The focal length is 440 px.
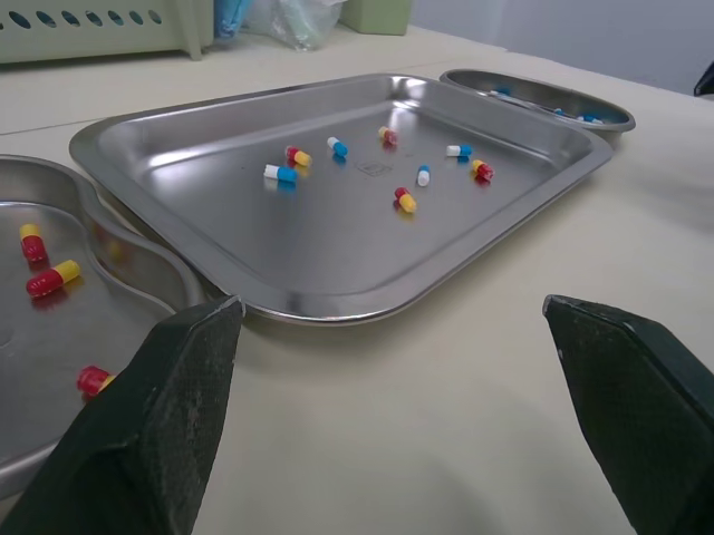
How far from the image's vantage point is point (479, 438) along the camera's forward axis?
0.447 feet

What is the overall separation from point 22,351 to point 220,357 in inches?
3.92

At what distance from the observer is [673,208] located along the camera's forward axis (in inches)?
11.43

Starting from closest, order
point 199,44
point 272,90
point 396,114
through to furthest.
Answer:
point 272,90 < point 396,114 < point 199,44

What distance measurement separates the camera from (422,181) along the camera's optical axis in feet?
0.894

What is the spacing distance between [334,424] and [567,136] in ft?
0.948

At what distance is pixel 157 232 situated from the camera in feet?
0.537

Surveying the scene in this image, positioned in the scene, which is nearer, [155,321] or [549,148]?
[155,321]

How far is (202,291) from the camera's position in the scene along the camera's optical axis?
14.3 centimetres

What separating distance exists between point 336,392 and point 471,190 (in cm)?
17.9

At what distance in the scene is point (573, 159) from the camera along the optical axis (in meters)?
0.314

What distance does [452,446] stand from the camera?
0.439ft

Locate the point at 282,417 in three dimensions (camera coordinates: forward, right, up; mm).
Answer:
(135, -24, -46)

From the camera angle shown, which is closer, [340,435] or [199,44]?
[340,435]

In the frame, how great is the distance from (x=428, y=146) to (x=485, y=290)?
168 millimetres

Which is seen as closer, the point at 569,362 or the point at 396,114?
the point at 569,362

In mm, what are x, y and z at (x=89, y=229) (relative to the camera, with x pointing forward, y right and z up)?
(175, -110, 17)

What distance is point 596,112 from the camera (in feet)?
1.337

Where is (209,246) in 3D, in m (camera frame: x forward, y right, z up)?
(0.159, -0.055, 0.008)

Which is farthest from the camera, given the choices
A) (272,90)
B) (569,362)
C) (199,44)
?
(199,44)

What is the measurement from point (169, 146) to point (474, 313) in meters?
0.203

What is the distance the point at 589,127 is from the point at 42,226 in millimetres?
368

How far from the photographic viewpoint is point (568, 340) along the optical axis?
0.303ft
